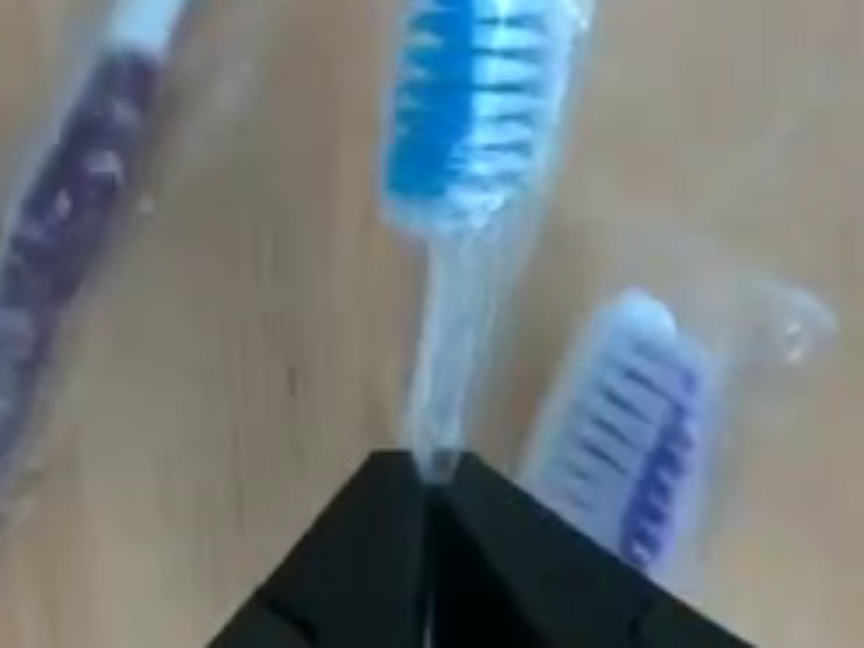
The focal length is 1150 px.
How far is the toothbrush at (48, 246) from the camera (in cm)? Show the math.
Real size ≈ 1.1 cm
Opposite edges: (7, 227), (92, 267)
Size in pixels = √((92 - 7)² + (267 - 227)²) = 94 px
Distance from the camera = focal length · real size / size in pixels = 1150 · 1.1 / 94 = 13.5 cm
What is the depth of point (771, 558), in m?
0.12
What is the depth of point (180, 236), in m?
0.12
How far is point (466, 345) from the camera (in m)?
0.12
